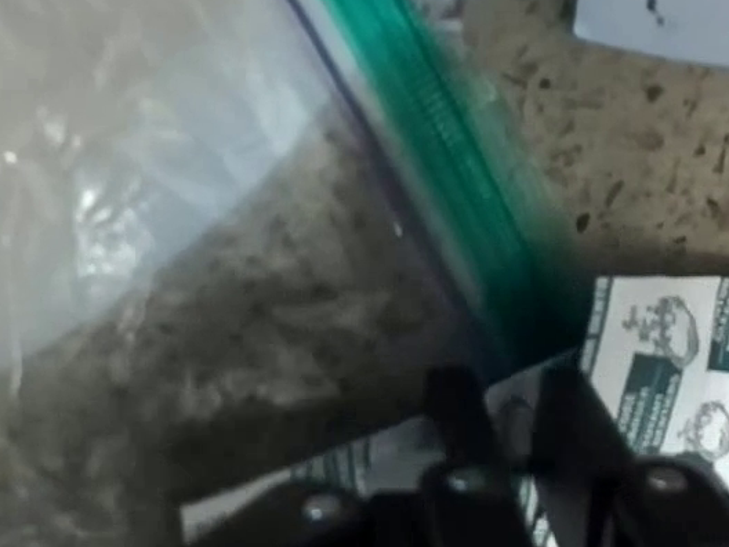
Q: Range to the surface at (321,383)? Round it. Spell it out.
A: Seventeen centimetres
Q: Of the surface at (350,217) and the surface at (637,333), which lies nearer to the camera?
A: The surface at (350,217)
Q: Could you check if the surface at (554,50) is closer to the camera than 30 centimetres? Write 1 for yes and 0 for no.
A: 1
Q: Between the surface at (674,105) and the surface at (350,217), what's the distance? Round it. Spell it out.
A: Seven centimetres
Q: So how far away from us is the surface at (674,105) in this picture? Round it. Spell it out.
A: Nineteen centimetres
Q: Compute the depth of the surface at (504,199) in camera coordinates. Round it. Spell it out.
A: Eighteen centimetres
